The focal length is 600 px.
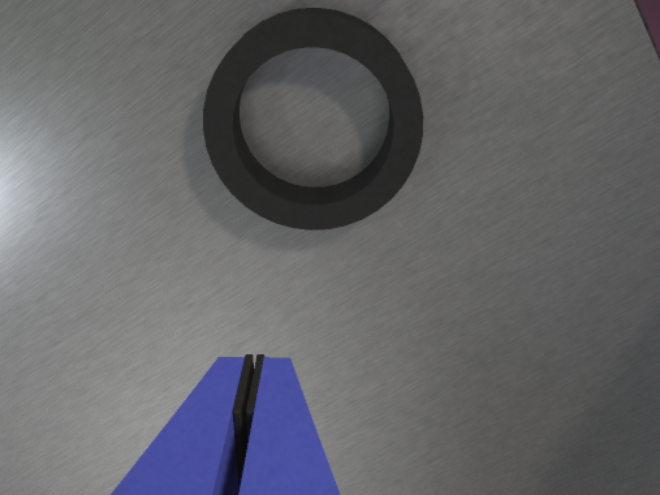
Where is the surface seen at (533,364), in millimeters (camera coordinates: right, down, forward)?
(128, 73, 377)

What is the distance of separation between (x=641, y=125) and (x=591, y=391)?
0.175 metres

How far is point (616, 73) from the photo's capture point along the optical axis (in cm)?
29.4

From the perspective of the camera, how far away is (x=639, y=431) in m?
0.403

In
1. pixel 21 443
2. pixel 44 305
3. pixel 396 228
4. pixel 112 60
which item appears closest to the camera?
pixel 112 60

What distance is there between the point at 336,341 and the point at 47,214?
0.181 m

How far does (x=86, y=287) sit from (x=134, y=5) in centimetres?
16.2

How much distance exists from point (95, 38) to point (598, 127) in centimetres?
25.3

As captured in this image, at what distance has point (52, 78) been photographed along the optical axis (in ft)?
0.967

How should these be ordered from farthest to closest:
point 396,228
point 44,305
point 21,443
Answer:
1. point 21,443
2. point 44,305
3. point 396,228

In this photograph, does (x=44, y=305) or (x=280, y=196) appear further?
(x=44, y=305)

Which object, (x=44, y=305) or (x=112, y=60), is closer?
(x=112, y=60)

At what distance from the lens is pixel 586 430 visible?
15.86 inches

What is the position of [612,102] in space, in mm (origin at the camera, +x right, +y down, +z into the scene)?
(142, -73, 300)

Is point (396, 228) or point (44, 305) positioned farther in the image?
point (44, 305)

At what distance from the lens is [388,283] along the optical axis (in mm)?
349

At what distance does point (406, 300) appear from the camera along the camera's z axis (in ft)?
1.164

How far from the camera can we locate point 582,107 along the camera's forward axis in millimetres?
301

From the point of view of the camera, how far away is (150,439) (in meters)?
0.407

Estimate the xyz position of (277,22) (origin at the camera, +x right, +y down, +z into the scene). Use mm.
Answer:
(-23, -97, 260)

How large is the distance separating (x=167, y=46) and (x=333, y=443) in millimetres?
272

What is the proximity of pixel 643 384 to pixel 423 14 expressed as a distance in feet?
0.895

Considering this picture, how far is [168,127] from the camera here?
30.6cm
